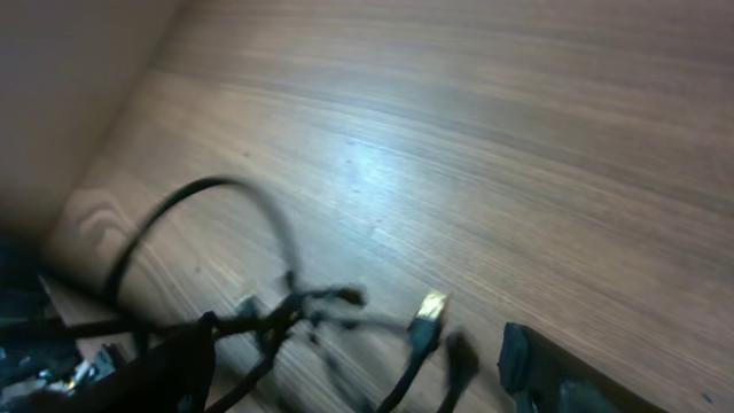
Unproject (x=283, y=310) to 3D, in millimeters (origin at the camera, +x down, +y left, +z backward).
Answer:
(130, 99, -462)

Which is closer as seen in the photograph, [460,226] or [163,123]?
[460,226]

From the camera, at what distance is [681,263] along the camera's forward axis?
29.8 centimetres

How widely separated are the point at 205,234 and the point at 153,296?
135 millimetres

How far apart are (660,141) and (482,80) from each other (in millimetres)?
186

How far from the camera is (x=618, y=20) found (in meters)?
0.38

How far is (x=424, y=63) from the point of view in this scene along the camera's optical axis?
1.567ft

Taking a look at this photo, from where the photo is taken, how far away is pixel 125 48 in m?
0.79

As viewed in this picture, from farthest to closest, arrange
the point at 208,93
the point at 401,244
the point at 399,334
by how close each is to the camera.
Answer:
the point at 208,93 > the point at 401,244 > the point at 399,334

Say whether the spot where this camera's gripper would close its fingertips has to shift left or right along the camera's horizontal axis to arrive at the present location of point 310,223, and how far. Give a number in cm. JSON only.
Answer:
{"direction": "left", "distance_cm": 6.9}

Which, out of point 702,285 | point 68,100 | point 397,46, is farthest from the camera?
point 68,100

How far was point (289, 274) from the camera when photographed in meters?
0.47

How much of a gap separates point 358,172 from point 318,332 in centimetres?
19.8

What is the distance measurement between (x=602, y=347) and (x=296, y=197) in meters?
0.38

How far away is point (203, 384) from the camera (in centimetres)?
8.9

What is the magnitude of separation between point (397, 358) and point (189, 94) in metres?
0.62

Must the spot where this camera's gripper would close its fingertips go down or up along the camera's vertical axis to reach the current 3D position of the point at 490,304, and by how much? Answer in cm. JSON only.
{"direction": "down", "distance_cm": 6.0}

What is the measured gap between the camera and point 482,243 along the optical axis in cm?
37.6

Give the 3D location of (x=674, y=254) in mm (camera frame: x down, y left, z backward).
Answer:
(40, -256, -302)

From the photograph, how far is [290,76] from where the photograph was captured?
0.59m

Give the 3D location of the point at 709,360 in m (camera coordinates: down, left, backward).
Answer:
(0.115, -0.257, -0.274)

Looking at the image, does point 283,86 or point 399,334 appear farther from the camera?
point 283,86

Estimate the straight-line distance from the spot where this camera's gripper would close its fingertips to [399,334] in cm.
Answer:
31.0

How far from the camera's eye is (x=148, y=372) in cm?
6.8

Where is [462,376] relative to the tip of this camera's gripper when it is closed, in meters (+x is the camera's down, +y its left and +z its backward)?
(0.125, -0.093, -0.252)

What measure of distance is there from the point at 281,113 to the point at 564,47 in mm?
388

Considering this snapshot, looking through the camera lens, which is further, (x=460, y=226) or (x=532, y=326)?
(x=460, y=226)
